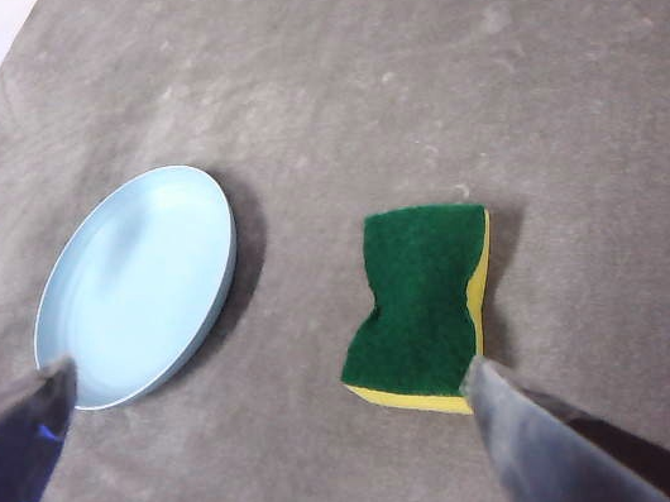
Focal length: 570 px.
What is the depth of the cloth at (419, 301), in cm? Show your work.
Physical size ≈ 10.3 cm
Edges: (406, 407), (431, 205)
Apparent size = √((431 − 406)² + (407 − 205)²) = 204 px
Distance = focal length × physical size / apparent size = 570 × 10.3 / 204 = 28.8 cm
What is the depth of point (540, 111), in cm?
33.0
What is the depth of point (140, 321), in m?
0.44
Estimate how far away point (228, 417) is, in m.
0.36
